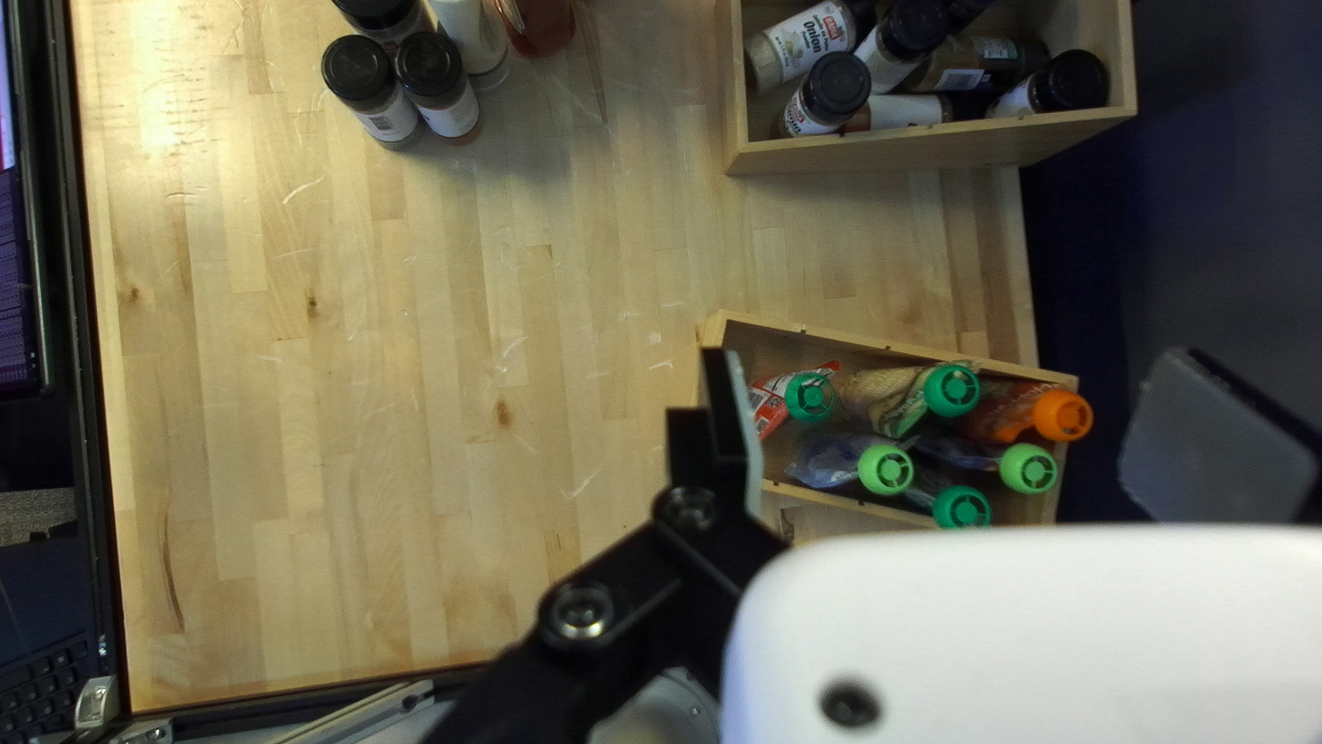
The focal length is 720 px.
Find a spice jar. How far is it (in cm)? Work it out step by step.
Pixel: (429, 65)
Edge pixels: (411, 99), (468, 78)
Size in pixels = sqrt((468 - 411)^2 + (99 - 78)^2) = 61 px
Physical size: about 4.1 cm
Distance from the camera = focal length * physical size / size in pixels = 720 * 4.1 / 61 = 48.4 cm
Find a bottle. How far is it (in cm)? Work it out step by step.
Pixel: (355, 68)
Edge pixels: (346, 106), (396, 79)
Size in pixels = sqrt((396 - 346)^2 + (106 - 79)^2) = 57 px
Physical size: about 3.8 cm
Distance from the camera = focal length * physical size / size in pixels = 720 * 3.8 / 57 = 48.0 cm
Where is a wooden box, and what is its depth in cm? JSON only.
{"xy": [1021, 135], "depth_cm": 53.5}
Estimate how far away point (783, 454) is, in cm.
60.9
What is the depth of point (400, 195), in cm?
58.6
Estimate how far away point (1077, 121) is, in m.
0.51
